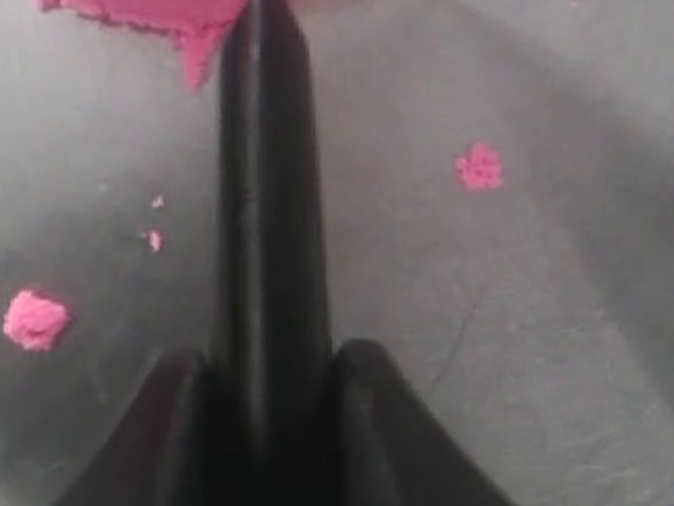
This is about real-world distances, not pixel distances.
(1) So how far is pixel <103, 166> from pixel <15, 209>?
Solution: 0.016 m
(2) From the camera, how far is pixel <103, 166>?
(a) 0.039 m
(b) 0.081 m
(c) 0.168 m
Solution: (c)
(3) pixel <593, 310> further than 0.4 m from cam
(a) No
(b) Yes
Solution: (a)
